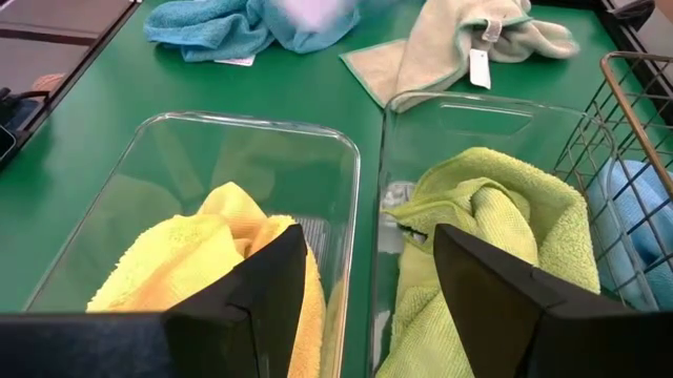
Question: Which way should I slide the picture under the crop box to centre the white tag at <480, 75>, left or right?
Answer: left

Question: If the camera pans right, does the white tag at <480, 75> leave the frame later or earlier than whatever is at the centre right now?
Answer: later

